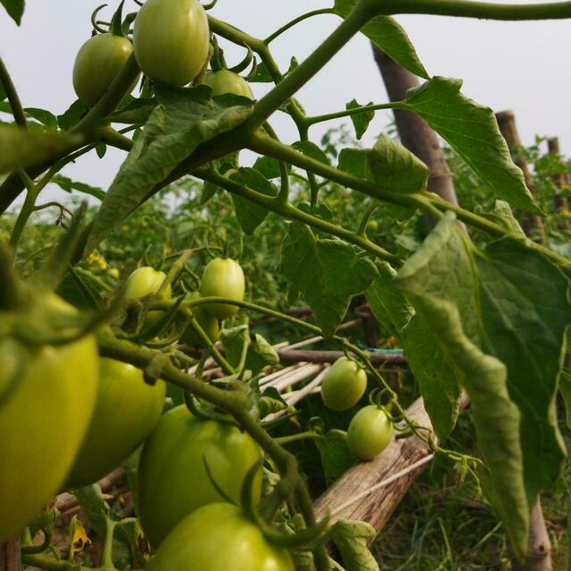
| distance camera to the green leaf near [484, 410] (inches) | 14 |
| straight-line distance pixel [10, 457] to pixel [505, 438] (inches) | 6 |
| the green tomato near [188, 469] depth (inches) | 17 |
